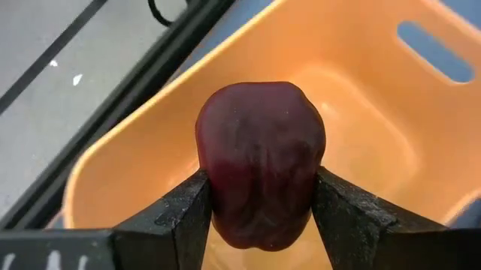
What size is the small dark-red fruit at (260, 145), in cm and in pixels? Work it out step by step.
Real size: about 6.7 cm
Opposite edges: (260, 82), (260, 248)
Size in pixels = 248 - 82 = 166 px
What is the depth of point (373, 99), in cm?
17.6
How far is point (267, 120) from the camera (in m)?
0.086
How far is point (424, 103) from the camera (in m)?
0.151
